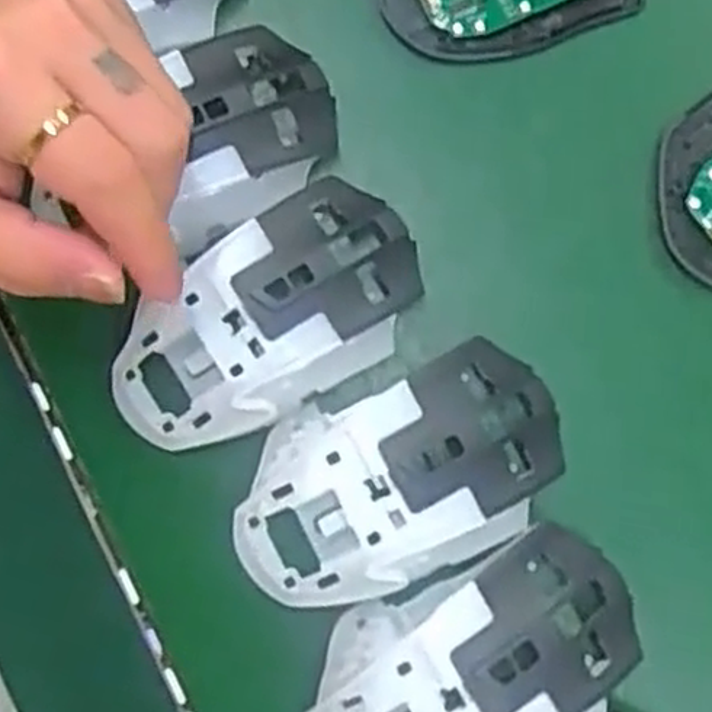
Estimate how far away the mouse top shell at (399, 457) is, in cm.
35.1
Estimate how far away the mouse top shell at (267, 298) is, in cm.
36.8
